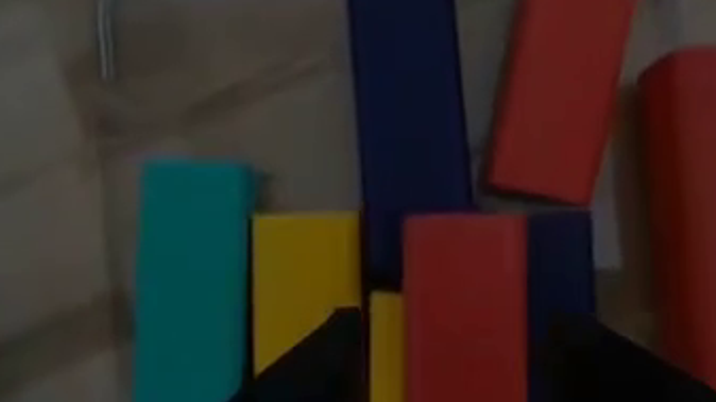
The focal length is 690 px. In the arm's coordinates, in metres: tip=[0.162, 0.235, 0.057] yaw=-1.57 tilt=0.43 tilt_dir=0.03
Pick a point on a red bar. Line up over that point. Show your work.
Red bar: pixel (464, 400)
Going straight down, the gripper lands at: (453, 332)
Error right in the picture ≈ 0.002 m
Error up in the picture ≈ -0.014 m
Picture right, in the arm's axes = (cos(yaw), sin(yaw)) = (cos(-1.57), sin(-1.57)) = (0.001, -1.000)
Picture up, in the arm's axes = (-sin(yaw), cos(yaw)) = (1.000, 0.001)
Move = error right * picture right + error up * picture up = 0.002 * (0.001, -1.000) + (-0.014) * (1.000, 0.001) = (-0.014, -0.002) m
Target = tip + move = (0.162, 0.235) + (-0.014, -0.002) = (0.148, 0.233) m
Distance to move = sqrt((-0.014)^2 + (-0.002)^2) = 0.014 m
Lined up before the move (within 0.02 m)? 0.014 < 0.02, so yes
